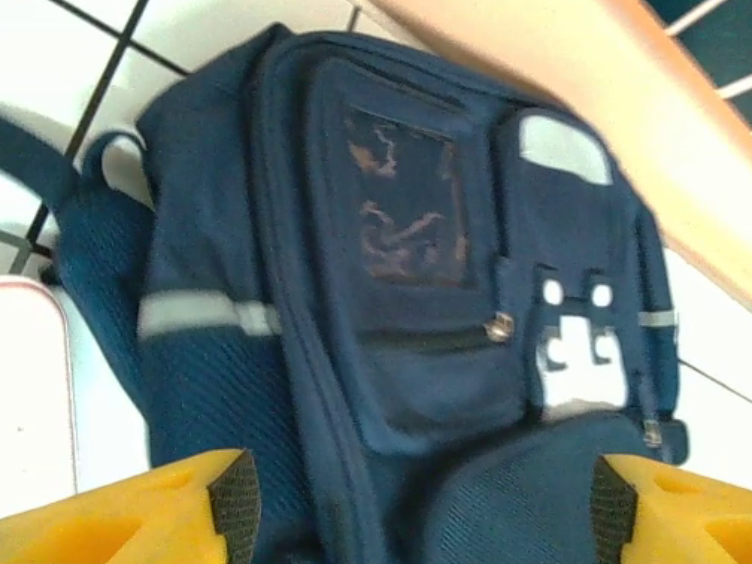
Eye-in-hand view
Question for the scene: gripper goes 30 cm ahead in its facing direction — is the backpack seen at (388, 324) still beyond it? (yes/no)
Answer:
No.
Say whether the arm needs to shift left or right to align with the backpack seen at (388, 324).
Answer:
Left.
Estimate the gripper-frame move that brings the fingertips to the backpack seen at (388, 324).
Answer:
Left: 1.3 cm, down: 5.8 cm and forward: 14.0 cm.
